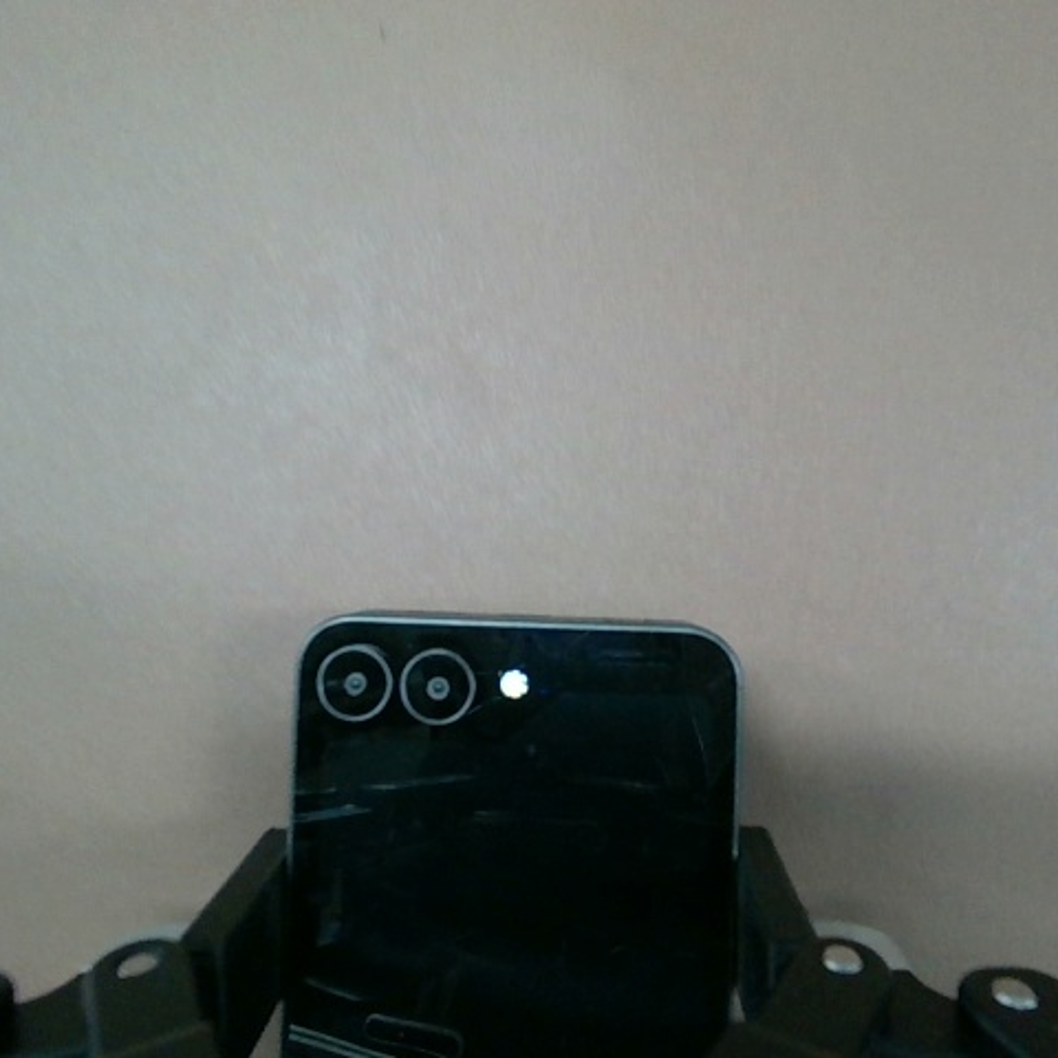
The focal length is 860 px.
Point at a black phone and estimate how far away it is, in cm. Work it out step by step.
Position in the image: (514, 832)
Opposite edges: (292, 833), (735, 841)
Span in pixels = √((735 − 292)² + (841 − 833)²) = 443 px
Actual span ≈ 7.2 cm
Depth = focal length × actual span ÷ span in pixels = 860 × 7.2 ÷ 443 = 14.0 cm
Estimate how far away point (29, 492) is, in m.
0.163
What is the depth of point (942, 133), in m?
0.170
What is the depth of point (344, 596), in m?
0.164
